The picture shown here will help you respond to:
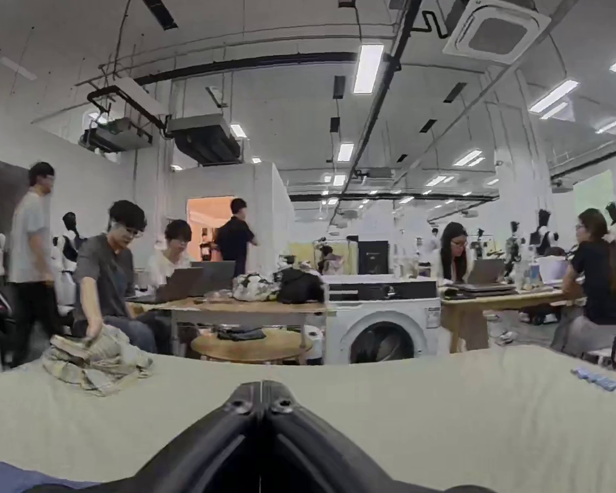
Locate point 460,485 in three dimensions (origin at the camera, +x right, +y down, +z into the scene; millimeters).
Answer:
(276, 391, 373)

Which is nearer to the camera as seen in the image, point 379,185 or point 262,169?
point 262,169

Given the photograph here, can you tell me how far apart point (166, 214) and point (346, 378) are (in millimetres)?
6161

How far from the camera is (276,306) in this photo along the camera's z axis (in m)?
1.476

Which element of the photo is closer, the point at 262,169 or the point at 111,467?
the point at 111,467

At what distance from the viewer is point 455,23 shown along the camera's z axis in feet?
8.197

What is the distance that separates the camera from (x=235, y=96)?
693.9 cm

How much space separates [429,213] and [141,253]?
747.0 centimetres

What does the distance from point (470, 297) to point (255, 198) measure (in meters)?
5.518

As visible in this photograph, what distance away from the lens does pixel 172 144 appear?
623.6 cm

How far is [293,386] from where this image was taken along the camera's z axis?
2.864 feet

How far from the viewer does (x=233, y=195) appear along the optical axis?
6.413m

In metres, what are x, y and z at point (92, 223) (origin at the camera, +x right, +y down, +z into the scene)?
(-3.863, -0.427, 4.579)

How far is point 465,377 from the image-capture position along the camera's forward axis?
0.861 meters

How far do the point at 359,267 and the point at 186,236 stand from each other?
6262mm

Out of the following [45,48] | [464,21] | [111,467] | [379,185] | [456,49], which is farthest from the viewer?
[379,185]

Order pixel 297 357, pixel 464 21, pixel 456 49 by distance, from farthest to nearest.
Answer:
pixel 456 49 > pixel 464 21 > pixel 297 357

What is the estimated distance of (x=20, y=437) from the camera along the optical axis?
338 mm

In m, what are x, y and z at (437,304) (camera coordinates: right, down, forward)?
(0.659, 0.285, 1.453)

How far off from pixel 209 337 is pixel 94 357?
4.304ft

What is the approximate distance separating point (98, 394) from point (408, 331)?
1.349 meters

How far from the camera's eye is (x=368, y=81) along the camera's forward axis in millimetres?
3916
